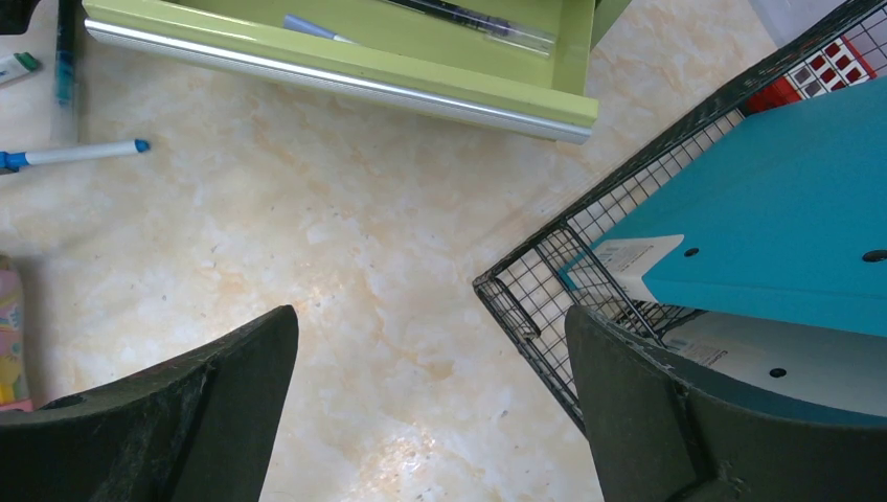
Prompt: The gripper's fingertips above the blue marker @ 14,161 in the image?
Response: No.

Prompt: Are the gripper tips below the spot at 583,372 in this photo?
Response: No.

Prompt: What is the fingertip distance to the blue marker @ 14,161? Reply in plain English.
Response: My estimate: 33.0 cm.

